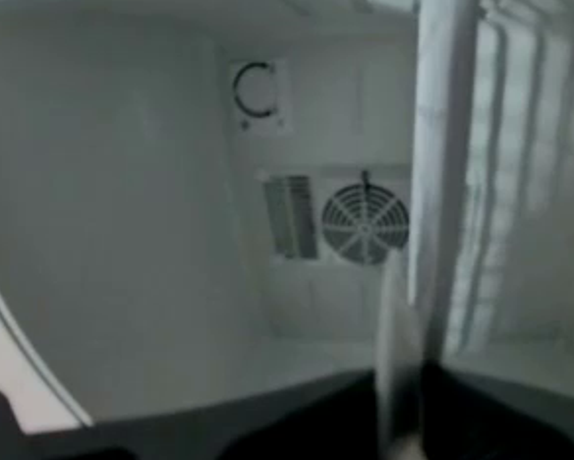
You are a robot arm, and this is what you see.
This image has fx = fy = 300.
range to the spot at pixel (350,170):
24.5 cm
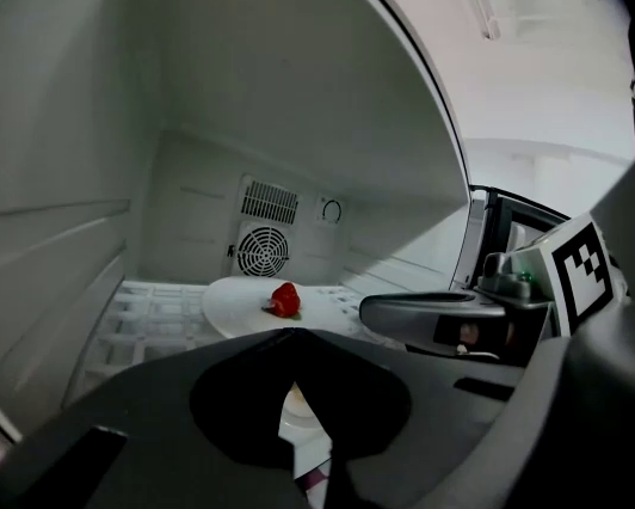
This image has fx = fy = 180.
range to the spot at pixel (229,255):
22.1 cm
